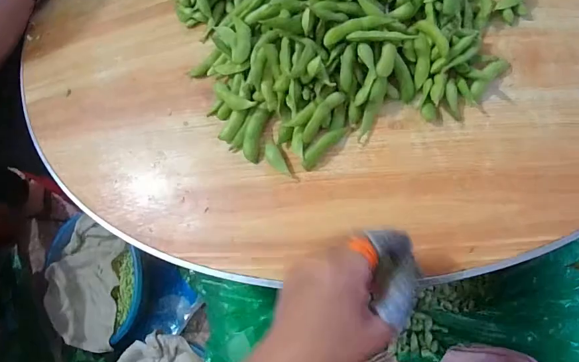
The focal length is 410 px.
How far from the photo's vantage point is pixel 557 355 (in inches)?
14.45

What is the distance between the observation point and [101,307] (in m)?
1.03

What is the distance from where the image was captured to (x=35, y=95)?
0.50 metres

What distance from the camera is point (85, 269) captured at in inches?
43.75

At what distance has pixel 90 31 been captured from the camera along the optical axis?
1.665ft

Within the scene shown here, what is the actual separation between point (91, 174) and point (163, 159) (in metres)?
0.10

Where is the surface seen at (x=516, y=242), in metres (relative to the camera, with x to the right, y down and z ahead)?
(0.174, 0.048, 0.277)

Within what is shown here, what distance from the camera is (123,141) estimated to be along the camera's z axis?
1.364ft

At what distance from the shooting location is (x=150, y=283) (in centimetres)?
113.7

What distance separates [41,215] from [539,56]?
1630 mm

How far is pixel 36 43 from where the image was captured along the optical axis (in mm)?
544

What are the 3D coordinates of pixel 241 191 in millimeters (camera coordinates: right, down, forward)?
(-42, 9, 355)

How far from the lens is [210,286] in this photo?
1.632ft

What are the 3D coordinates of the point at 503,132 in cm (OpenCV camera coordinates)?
(17.6, -4.0, 30.3)

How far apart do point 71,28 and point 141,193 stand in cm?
33.7

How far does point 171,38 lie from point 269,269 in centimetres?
29.2
